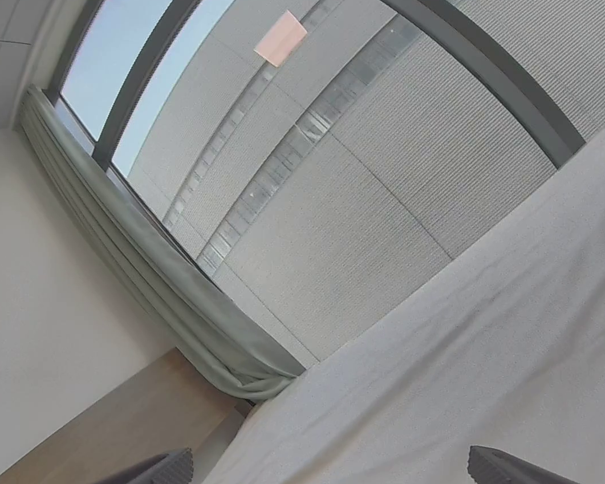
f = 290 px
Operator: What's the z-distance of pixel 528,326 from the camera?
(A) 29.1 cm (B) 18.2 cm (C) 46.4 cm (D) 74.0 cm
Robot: A
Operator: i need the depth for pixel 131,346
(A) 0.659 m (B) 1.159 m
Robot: B
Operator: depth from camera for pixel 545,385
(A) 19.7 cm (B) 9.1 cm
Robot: A
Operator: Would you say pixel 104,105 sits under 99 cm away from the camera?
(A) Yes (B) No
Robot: B
